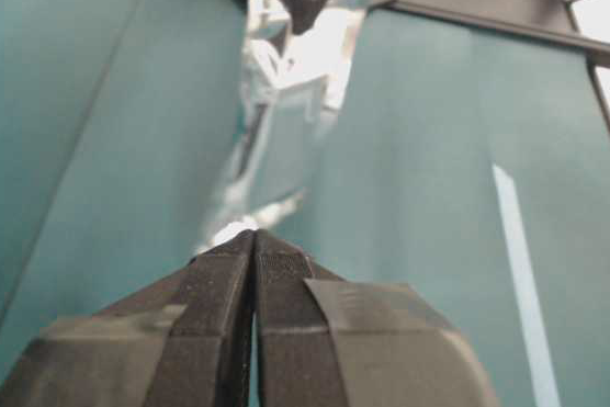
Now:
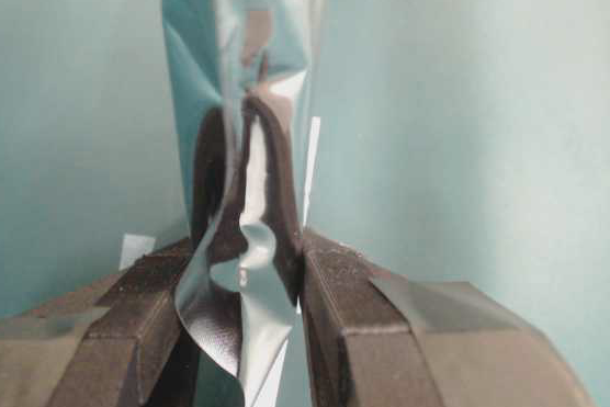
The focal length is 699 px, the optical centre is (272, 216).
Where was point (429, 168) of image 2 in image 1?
hidden
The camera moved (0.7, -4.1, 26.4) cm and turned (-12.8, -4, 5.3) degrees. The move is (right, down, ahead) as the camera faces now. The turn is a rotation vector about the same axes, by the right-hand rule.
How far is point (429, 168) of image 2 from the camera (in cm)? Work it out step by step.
Match in image 1: hidden, so can't triangulate
Estimated depth ≈ 16.5 cm
